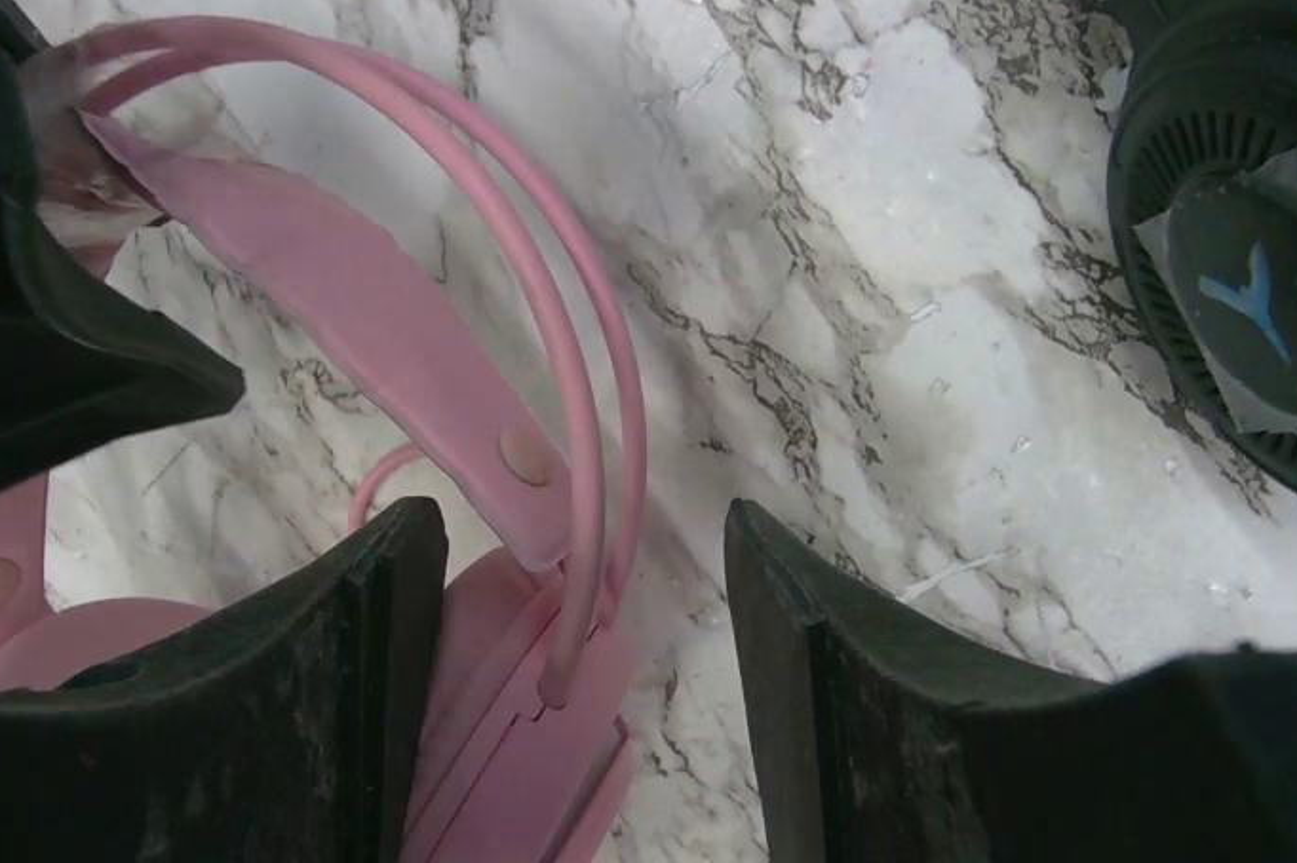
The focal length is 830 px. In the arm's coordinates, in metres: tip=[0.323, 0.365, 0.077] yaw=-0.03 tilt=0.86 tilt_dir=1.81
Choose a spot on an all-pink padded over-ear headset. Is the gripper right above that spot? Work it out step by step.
All-pink padded over-ear headset: at (520, 786)
Where the gripper would land: (582, 516)
Gap right in the image ~ -0.005 m
Gap up in the image ~ -0.042 m
Image right, in the arm's axes = (cos(yaw), sin(yaw)) = (cos(-0.03), sin(-0.03)) = (1.000, -0.030)
Image up, in the arm's axes = (-sin(yaw), cos(yaw)) = (0.030, 1.000)
Move = gap right * image right + gap up * image up = -0.005 * (1.000, -0.030) + (-0.042) * (0.030, 1.000) = (-0.006, -0.042) m
Target = tip + move = (0.323, 0.365) + (-0.006, -0.042) = (0.317, 0.323) m
Length of the move = sqrt((-0.006)**2 + (-0.042)**2) = 0.042 m
Lined up (within 0.02 m)? 0.042 >= 0.02, so no
